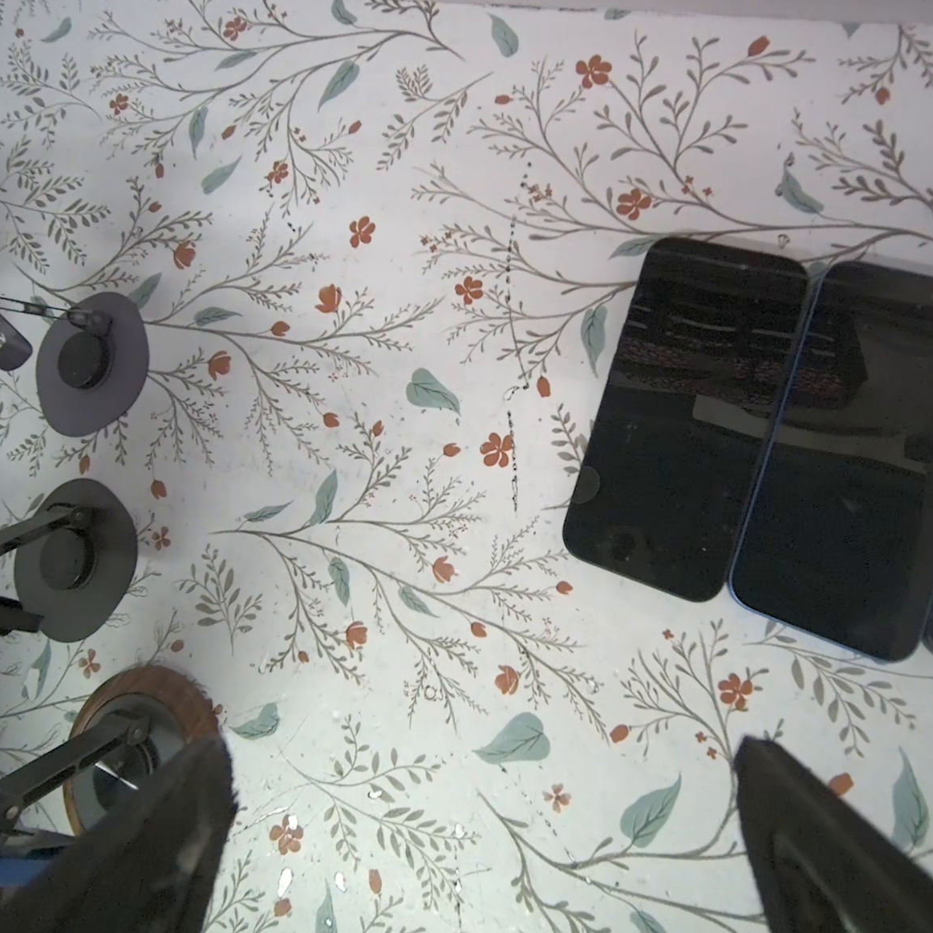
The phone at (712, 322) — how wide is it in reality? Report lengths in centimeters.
Approx. 7.2 cm

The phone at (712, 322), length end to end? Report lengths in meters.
Approx. 0.148 m

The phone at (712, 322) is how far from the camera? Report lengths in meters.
Approx. 0.245 m

